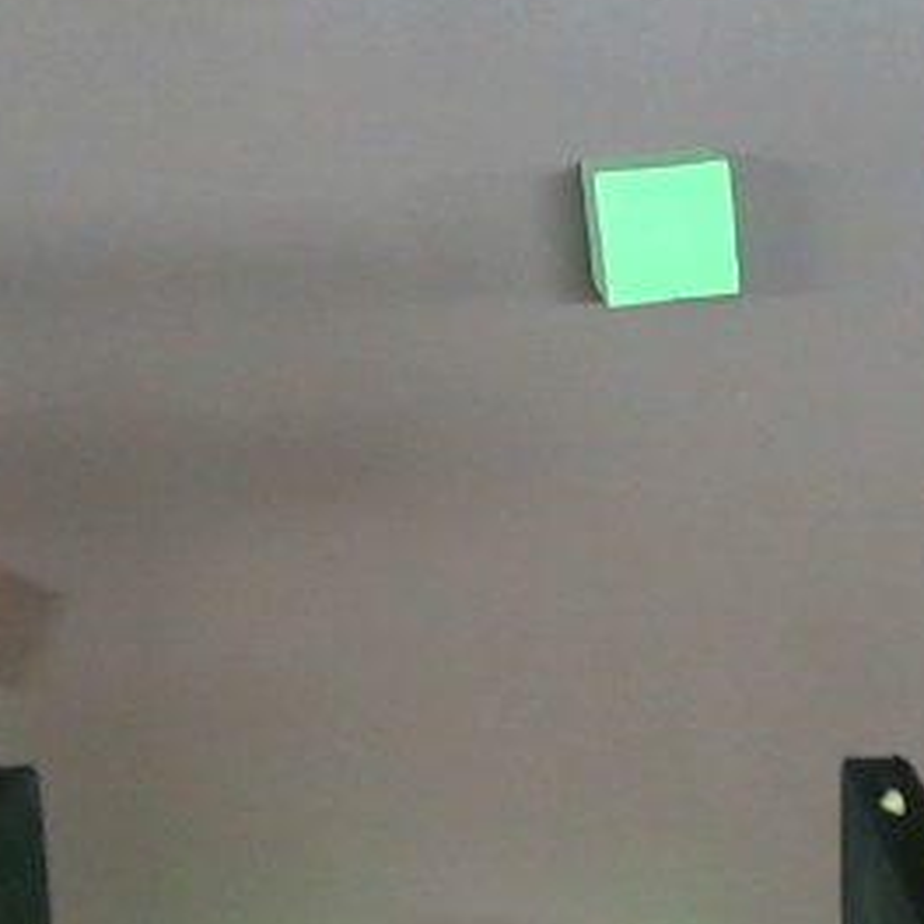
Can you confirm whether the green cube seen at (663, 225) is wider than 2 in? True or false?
true

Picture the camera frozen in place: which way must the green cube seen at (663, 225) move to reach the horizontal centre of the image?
left

